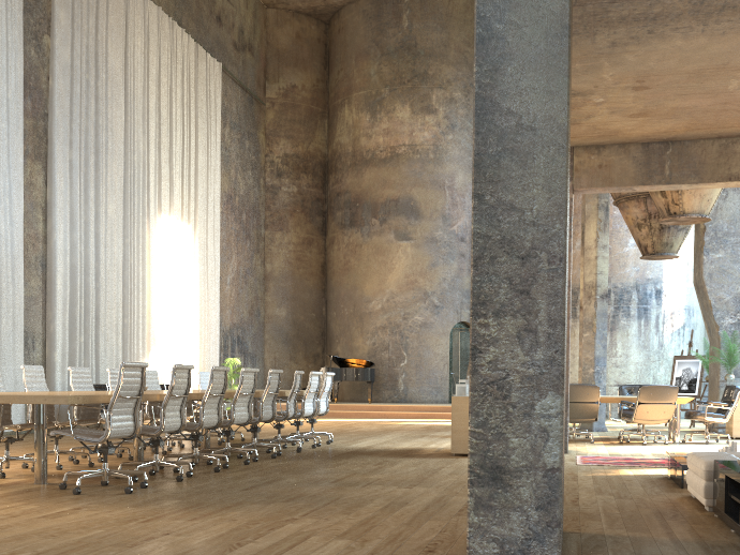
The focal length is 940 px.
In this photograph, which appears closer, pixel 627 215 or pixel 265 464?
pixel 265 464

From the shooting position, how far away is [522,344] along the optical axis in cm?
456

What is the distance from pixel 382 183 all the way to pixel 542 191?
22226 mm

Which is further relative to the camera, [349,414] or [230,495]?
[349,414]

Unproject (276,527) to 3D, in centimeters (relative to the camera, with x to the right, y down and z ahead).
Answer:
(-56, 148, 545)

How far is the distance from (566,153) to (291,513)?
293 cm

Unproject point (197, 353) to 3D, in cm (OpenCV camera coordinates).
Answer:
(-398, 173, 2165)

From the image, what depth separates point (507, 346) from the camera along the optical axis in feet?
15.0

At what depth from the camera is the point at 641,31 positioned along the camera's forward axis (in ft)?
27.8

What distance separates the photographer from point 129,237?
1849 cm

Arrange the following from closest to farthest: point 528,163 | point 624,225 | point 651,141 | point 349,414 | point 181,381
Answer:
point 528,163, point 181,381, point 651,141, point 349,414, point 624,225

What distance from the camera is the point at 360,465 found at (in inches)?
385

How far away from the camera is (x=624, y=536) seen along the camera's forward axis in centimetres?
535

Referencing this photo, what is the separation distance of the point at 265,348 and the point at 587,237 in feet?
38.3

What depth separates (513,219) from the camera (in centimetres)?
463

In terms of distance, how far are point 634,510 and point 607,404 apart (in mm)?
18877

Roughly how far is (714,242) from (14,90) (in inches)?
490

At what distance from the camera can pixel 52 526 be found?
535cm

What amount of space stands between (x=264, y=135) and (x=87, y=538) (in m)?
23.4

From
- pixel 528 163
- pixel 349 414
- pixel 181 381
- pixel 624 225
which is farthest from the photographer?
pixel 624 225

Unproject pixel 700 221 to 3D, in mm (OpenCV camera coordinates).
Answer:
(5569, -903, 16566)

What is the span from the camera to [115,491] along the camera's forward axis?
7.17 meters

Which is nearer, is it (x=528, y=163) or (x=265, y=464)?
(x=528, y=163)
